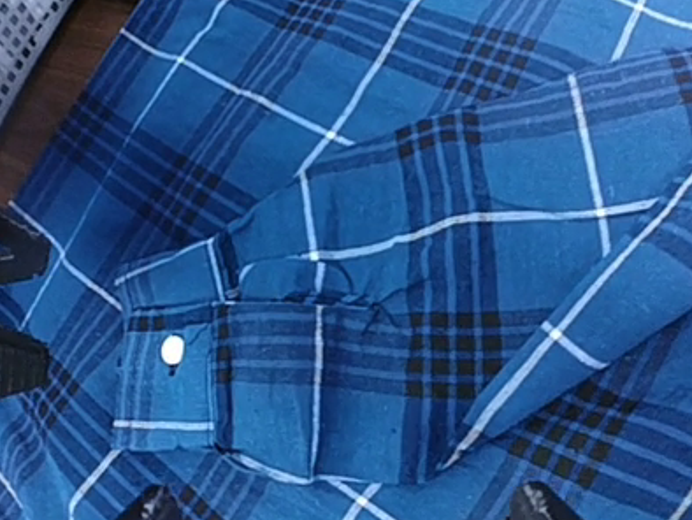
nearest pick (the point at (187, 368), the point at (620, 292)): the point at (620, 292)
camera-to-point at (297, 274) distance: 24.5 cm
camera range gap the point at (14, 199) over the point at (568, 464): 12.9 cm
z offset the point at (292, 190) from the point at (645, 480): 8.3 cm
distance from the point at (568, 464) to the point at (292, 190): 16.1 cm
